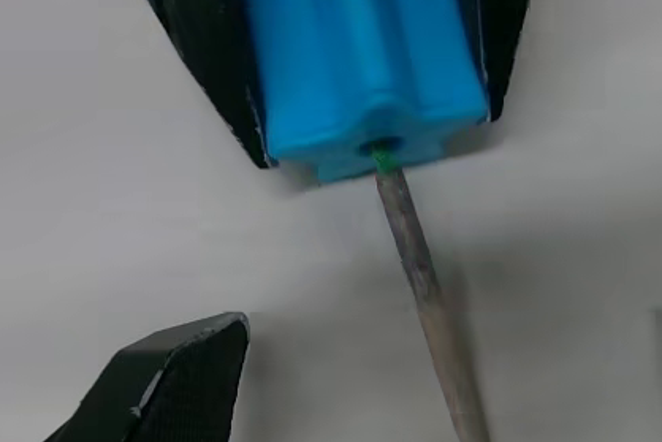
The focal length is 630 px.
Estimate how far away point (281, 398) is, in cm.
10.6
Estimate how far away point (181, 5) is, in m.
0.08
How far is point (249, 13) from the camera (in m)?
0.09
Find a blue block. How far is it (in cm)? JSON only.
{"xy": [365, 60], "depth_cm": 8.3}
